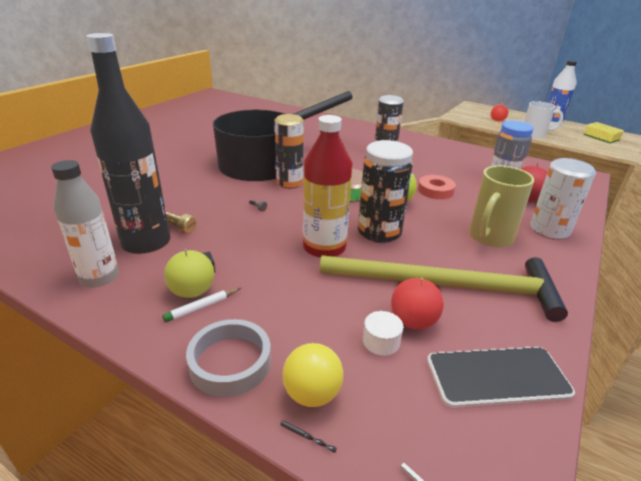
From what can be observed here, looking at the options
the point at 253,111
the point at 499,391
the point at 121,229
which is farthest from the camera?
the point at 253,111

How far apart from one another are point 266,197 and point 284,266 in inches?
8.61

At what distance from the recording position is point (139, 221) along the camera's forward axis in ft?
2.125

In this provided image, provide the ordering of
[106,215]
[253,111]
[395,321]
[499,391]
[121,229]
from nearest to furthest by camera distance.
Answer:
[499,391]
[395,321]
[121,229]
[106,215]
[253,111]

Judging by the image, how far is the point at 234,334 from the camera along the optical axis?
53.3 centimetres

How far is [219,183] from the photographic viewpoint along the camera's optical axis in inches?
34.72

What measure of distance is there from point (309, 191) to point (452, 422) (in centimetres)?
34.6

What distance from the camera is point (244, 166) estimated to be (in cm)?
87.8

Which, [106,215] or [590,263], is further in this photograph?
[106,215]

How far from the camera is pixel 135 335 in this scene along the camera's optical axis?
53.7 centimetres

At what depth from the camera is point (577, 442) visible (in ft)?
1.432

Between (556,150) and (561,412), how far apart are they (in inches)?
57.47

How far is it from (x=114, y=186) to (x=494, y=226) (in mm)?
573

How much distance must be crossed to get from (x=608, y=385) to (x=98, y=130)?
61.16 inches

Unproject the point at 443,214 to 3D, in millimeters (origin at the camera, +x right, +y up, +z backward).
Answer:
(223, 47, -805)

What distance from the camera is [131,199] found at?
24.65 inches

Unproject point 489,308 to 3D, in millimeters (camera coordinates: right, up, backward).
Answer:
(228, -91, -598)

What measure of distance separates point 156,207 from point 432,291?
1.352 ft

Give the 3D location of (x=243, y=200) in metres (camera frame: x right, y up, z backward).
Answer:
(-0.143, 0.074, -0.826)

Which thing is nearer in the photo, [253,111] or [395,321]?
[395,321]

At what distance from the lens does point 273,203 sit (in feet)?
2.691

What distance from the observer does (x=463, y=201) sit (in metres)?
0.850
